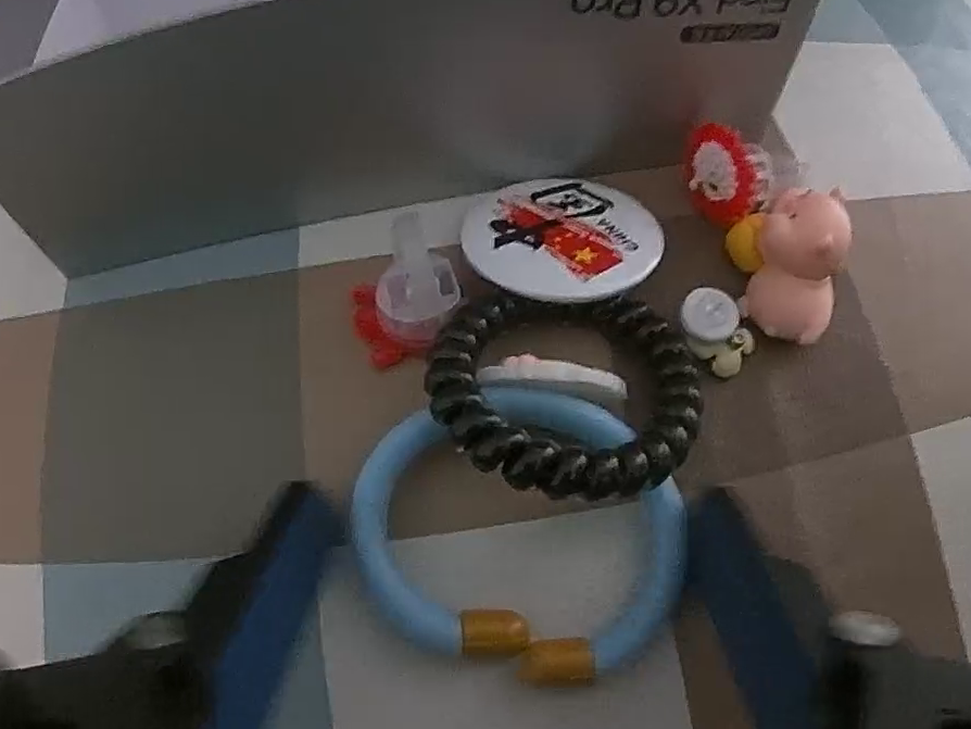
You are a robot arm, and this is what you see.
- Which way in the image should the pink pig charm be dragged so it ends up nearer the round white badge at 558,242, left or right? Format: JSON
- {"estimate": "left"}
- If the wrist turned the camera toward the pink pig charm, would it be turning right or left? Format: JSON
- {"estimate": "right"}
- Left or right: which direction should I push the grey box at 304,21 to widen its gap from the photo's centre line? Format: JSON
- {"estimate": "left"}
